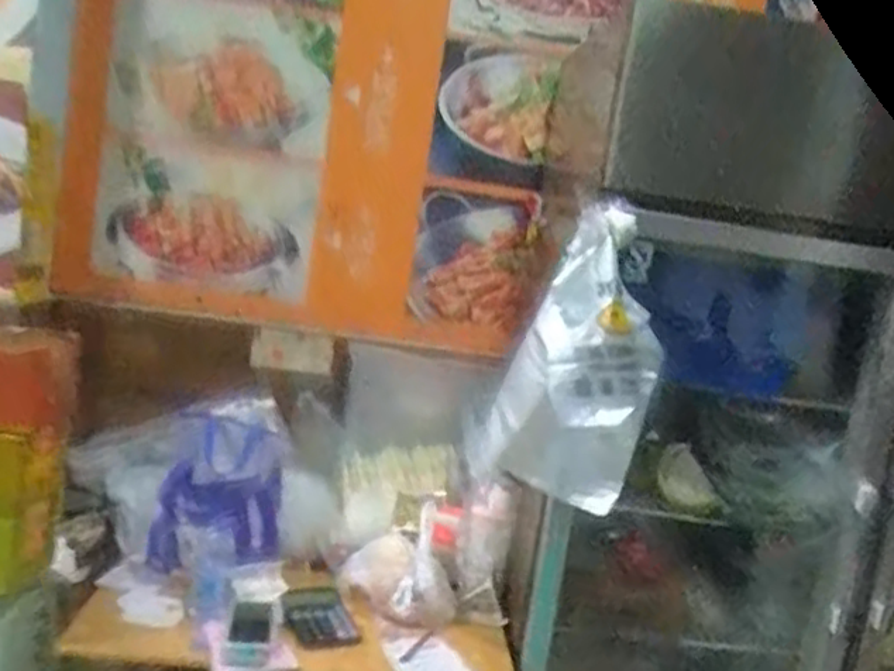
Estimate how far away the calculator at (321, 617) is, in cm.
158.9
